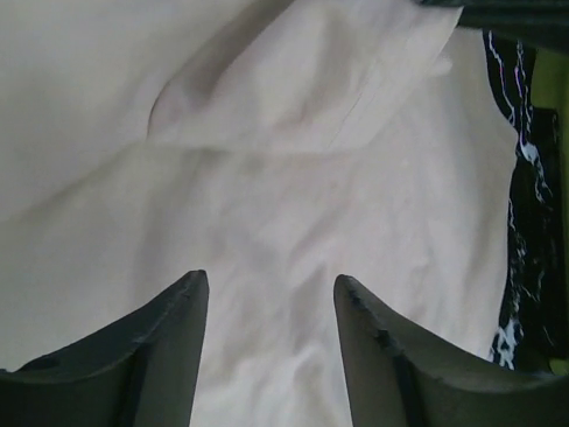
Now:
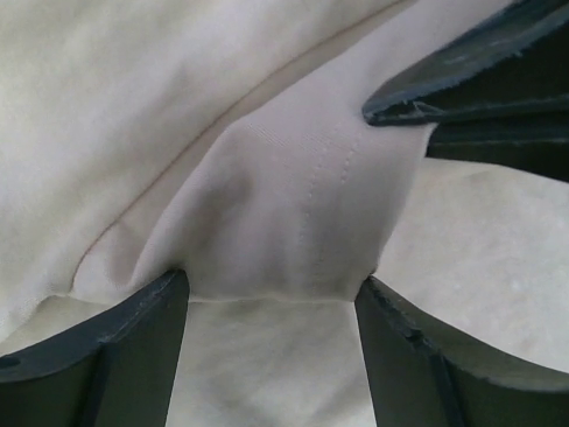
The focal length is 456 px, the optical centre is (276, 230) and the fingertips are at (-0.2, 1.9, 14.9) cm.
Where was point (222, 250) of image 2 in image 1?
[264, 110]
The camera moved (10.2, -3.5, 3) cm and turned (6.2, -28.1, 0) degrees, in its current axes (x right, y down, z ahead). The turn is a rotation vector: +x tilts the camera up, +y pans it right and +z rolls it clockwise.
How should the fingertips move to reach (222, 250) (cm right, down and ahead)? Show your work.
In image 1: (264, 110)
Lens distortion: small
Without the rotation = (264, 110) rotated by (-6.2, 28.1, 0) degrees = (502, 152)
Disparity in x = 502 − 222 = 280 px
Pixels from centre = 502 − 276 = 226 px
Depth = (focal length × move right − pixels from centre × move ahead) / disparity = (456 × 10.2 − 226 × 3) / 280 = (4651.2 − 678) / 280 = 3973.2 / 280 = 14.2 cm
Right of the camera = (x − centre x) × depth / focal length = (222 − 276) × 14.2 / 456 = -1.7 cm
Down from the camera = (y − centre y) × depth / focal length = (250 − 230) × 14.2 / 456 = 0.6 cm
From the fingertips = (right, down, depth) − fingertips = (-1.7, 0.6, 14.2) − (-0.2, 1.9, 14.9) = (-1.5, -1.3, -0.7) cm
Would closing now pinch that exact spot? maybe
